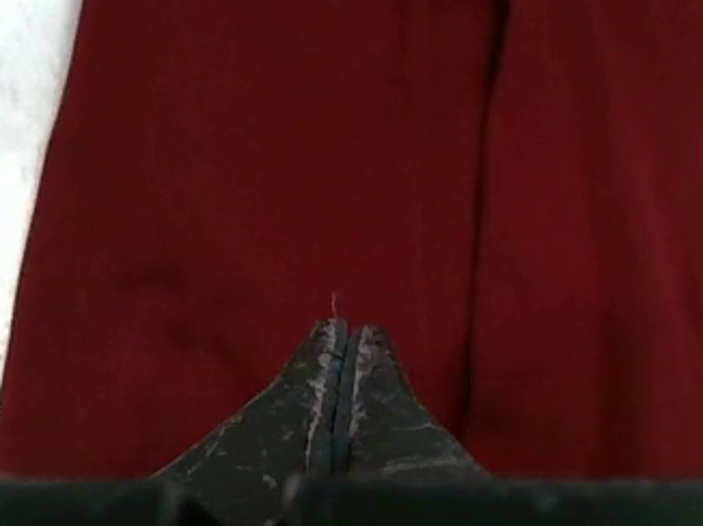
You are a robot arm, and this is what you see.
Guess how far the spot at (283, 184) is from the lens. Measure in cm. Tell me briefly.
That's 25.3 cm.

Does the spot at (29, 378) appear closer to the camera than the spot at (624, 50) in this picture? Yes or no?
yes

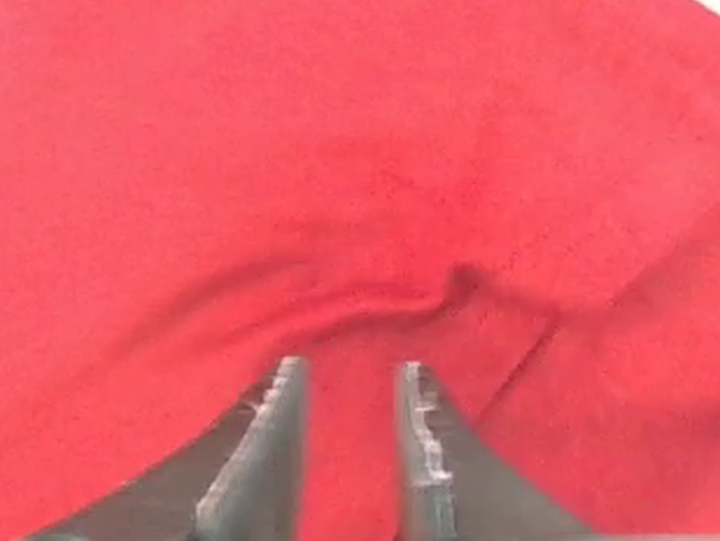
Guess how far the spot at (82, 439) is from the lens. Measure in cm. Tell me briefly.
That's 24.5 cm.

